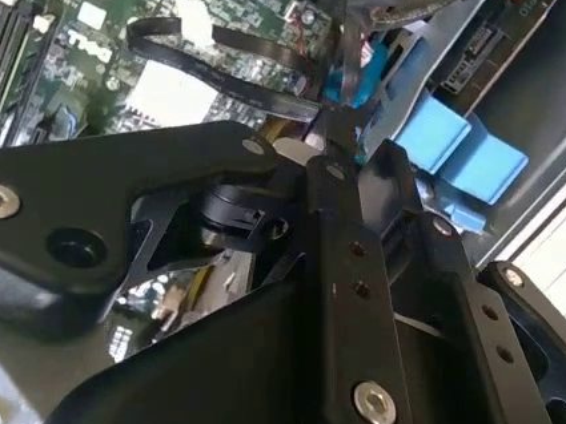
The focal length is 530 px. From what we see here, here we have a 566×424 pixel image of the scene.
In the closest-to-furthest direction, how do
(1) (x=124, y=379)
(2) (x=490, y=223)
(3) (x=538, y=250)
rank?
(1) (x=124, y=379)
(2) (x=490, y=223)
(3) (x=538, y=250)

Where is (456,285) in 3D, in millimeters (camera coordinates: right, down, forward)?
(32, 13, 94)

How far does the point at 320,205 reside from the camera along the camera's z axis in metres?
0.104

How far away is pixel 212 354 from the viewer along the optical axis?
72mm

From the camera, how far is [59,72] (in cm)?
32.9

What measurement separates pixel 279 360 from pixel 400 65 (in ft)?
0.631

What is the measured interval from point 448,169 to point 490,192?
0.066 feet

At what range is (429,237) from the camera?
0.113 metres

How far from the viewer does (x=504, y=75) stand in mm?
269

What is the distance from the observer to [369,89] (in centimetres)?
24.2

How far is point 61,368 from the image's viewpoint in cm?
6.9

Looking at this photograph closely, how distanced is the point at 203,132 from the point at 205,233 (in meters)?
0.020

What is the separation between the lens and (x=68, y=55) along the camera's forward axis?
0.323 metres

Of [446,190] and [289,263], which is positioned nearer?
[289,263]

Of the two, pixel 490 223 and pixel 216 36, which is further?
pixel 490 223

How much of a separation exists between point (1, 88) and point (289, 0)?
0.172 meters

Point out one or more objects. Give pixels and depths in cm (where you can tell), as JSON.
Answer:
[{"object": "black wire", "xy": [352, 57]}, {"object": "grey cage", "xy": [413, 81], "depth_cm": 21.0}]

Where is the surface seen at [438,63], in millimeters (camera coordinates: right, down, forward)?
(61, -58, 197)
